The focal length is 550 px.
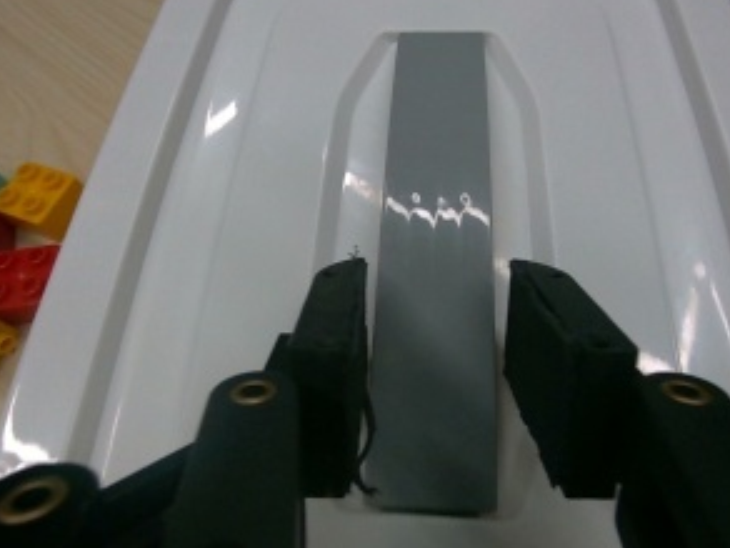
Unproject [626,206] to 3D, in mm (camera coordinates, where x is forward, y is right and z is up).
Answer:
(168, 83, 21)

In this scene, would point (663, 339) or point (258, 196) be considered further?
point (258, 196)

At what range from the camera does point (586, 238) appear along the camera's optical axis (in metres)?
0.16

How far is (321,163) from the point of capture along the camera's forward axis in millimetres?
186

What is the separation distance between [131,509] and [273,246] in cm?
11.4

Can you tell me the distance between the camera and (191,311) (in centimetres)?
16.4

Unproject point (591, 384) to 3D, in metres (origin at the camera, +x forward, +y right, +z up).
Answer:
(0.072, 0.031, -0.015)

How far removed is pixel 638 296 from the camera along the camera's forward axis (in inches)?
5.99

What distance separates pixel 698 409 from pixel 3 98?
0.41 meters

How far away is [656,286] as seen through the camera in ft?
0.51

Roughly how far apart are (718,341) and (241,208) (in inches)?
5.68

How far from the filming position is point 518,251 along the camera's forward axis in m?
0.16

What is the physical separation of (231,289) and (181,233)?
0.03m

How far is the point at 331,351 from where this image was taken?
7.5 centimetres

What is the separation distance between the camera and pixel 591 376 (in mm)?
72

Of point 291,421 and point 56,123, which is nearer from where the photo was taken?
point 291,421

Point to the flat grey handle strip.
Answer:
[438,218]

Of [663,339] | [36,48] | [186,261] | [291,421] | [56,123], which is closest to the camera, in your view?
[291,421]

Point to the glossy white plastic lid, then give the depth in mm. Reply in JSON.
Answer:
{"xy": [173, 218], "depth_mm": 179}
